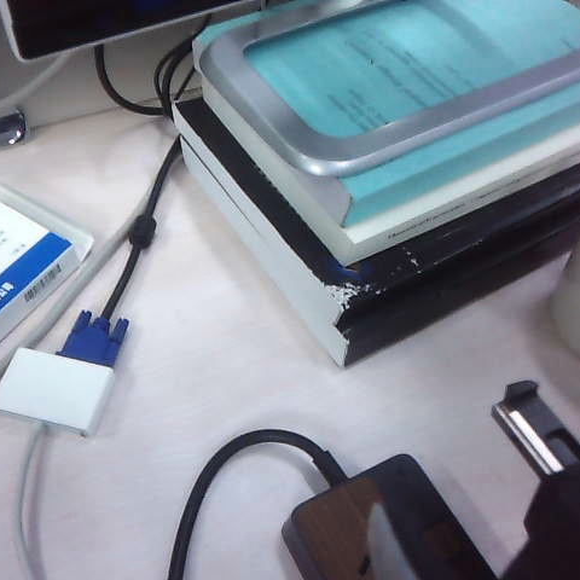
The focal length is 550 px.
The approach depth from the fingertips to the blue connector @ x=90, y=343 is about 8.3 in.
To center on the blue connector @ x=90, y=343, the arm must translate left.
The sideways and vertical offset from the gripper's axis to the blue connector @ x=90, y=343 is 2.6 in to the left and 4.3 in down.
